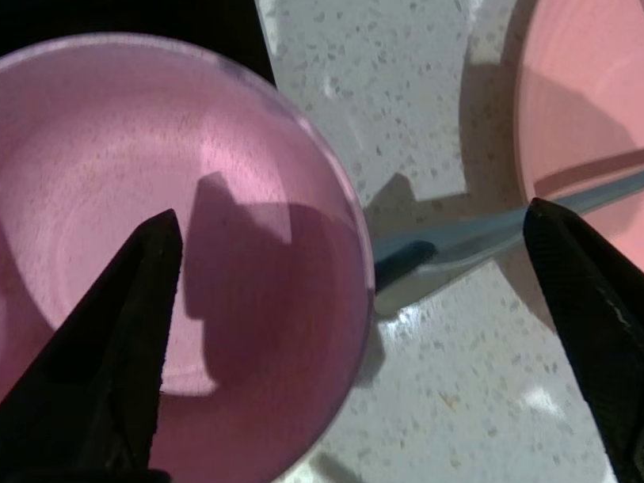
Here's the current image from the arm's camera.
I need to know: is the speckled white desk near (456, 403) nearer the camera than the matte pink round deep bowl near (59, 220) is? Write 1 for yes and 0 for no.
0
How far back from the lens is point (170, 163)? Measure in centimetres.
approx. 16.7 centimetres
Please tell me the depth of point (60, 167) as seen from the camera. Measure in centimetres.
approx. 16.0 centimetres
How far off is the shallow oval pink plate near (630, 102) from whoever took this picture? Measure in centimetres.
approx. 19.6 centimetres
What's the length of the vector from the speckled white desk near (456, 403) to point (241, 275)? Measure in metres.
approx. 0.097 metres
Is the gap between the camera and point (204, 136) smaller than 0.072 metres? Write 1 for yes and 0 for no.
0
